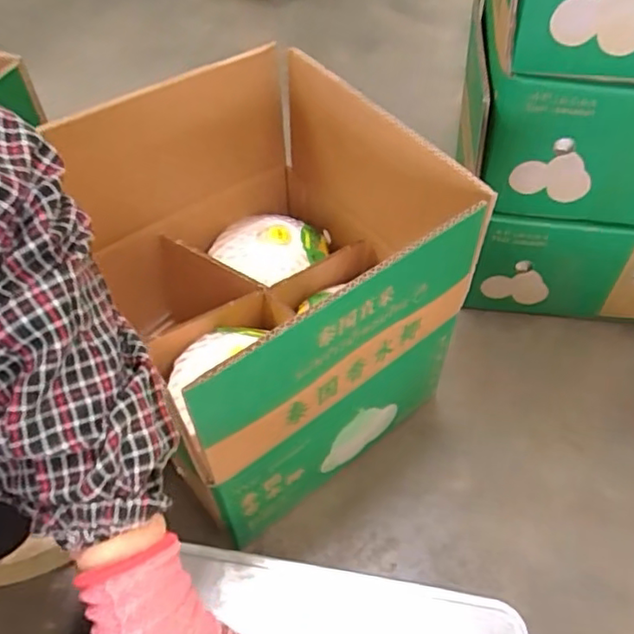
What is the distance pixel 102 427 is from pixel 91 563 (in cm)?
6.4

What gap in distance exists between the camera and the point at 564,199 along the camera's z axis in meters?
0.618

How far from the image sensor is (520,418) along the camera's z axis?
2.219ft

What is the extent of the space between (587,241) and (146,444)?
0.534 metres

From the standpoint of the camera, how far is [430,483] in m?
0.637

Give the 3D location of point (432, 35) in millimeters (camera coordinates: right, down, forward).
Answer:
(236, -563, 1218)

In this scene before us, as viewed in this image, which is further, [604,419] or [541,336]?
[541,336]

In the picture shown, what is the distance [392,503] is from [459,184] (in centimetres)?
33.1

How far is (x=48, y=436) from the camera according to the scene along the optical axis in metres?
0.302

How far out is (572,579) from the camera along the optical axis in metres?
0.567

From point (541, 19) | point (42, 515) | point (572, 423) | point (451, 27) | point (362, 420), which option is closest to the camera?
point (42, 515)

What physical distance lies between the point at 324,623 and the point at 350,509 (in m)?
0.140

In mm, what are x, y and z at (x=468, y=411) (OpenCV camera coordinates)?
(176, 109, 688)

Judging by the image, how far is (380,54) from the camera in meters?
1.132

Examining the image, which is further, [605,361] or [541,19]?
[605,361]

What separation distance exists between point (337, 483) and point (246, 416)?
0.798 ft

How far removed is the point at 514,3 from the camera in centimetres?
48.3

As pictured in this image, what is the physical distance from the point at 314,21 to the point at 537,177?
0.829 meters

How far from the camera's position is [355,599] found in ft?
1.651

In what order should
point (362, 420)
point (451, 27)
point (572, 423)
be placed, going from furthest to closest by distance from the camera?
1. point (451, 27)
2. point (572, 423)
3. point (362, 420)

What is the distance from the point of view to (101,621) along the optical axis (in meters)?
0.301

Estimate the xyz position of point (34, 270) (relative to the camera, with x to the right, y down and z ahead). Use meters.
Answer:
(-0.131, -0.022, 0.308)

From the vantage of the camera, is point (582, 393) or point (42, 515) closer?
point (42, 515)
